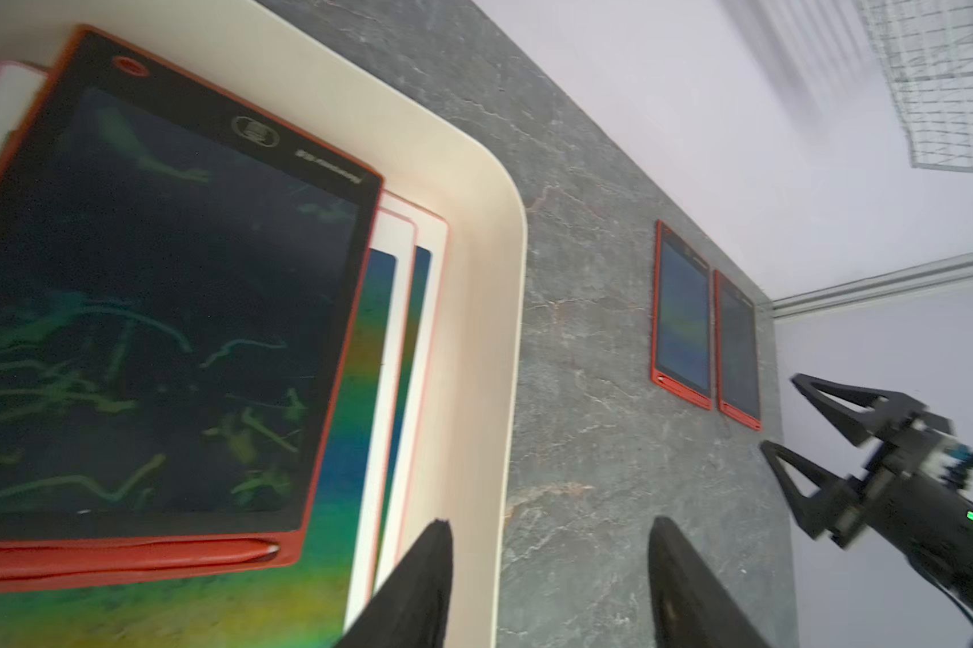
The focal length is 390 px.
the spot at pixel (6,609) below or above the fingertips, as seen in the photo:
Below.
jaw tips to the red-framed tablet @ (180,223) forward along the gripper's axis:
0.128 m.
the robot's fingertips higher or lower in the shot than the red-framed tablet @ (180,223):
Lower.
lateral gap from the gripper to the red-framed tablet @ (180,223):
Left: 0.178 m.
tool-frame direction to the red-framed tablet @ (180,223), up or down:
Up.
